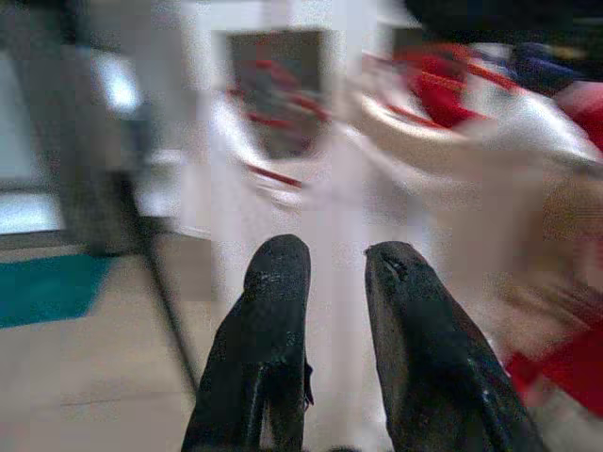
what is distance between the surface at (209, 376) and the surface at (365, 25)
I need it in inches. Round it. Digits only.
37
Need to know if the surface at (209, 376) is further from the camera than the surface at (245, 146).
no
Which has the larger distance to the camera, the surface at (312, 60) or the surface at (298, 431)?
surface at (312, 60)
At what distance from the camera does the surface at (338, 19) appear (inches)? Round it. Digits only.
33
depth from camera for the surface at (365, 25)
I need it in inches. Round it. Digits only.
34
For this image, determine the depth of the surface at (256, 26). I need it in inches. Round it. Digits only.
33
